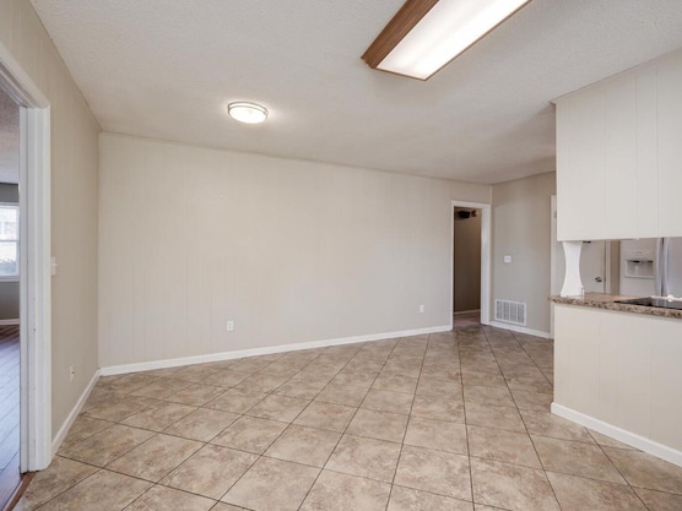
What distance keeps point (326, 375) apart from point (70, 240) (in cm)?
249

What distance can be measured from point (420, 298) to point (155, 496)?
4.19m

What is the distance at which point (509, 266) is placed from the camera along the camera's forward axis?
545cm

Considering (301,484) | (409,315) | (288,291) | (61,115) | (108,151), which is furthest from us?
(409,315)

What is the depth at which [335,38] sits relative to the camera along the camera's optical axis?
186 centimetres

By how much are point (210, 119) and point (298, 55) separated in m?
1.36

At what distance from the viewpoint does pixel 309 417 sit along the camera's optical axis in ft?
8.34

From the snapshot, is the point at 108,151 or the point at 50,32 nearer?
the point at 50,32

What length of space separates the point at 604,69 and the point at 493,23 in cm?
109

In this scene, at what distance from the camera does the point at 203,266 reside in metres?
3.72

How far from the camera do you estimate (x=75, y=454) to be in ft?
6.66

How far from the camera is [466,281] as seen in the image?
722 centimetres

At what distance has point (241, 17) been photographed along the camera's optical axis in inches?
67.2

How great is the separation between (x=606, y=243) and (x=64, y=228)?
18.2 feet

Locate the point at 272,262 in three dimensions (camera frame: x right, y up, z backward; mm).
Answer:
(-854, -91, -4109)

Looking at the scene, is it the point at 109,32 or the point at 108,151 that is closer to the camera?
the point at 109,32

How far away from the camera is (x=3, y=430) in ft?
7.49

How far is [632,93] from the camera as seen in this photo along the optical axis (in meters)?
2.17

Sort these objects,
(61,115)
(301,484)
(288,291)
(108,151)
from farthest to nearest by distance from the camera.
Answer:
(288,291) → (108,151) → (61,115) → (301,484)

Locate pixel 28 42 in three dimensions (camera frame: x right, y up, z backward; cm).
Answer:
(-160, 109, -165)

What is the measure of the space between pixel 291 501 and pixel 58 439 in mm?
1605

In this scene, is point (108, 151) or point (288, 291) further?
point (288, 291)

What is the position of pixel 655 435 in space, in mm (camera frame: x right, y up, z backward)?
(1951, -1118, -2084)
